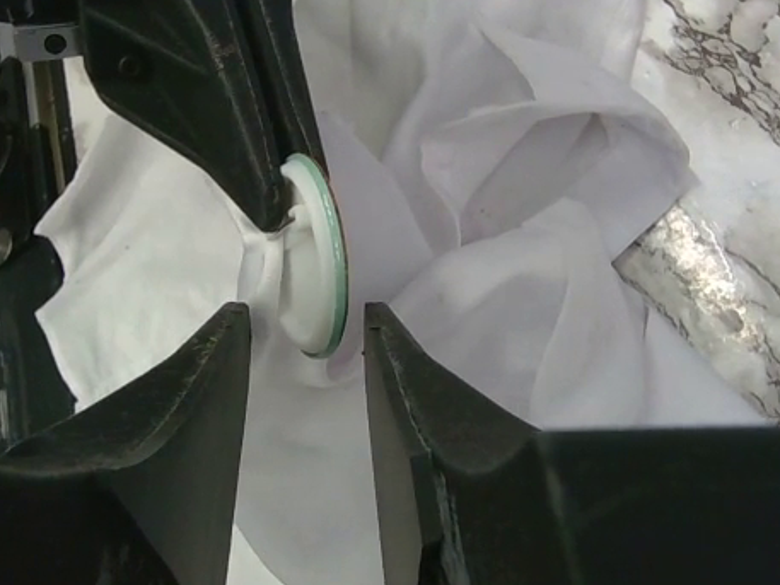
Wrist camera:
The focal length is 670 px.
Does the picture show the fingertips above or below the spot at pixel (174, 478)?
Above.
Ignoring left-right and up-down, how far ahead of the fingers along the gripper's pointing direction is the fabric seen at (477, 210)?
Roughly 7.8 cm.
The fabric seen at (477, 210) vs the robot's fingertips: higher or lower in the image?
Higher.
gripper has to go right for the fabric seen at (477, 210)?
yes
